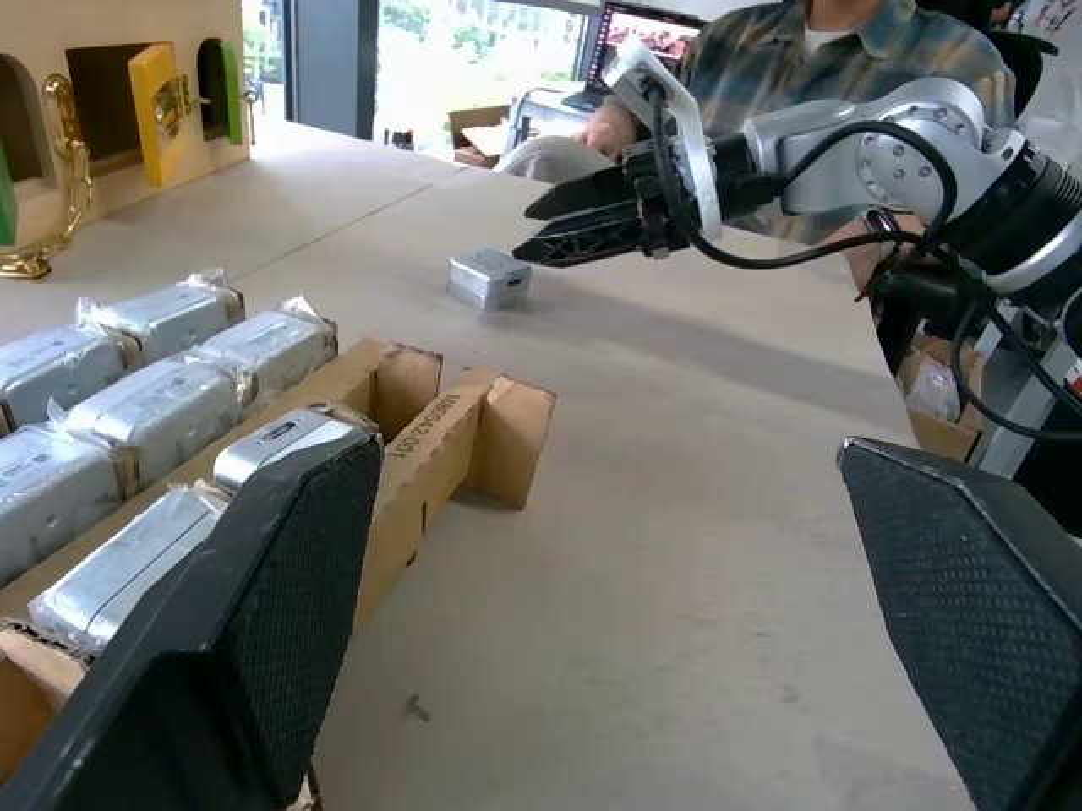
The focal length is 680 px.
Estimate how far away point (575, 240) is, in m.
0.379
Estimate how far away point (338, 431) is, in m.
0.204
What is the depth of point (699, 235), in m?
0.338
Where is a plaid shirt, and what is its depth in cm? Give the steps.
Location: (746, 68)
Endpoints: (680, 71), (999, 59)
Span in pixels = sqrt((999 - 680)^2 + (71 - 59)^2) = 319 px
Physical span: about 43.7 cm
Distance = focal length * physical span / span in pixels = 680 * 43.7 / 319 = 93.2 cm
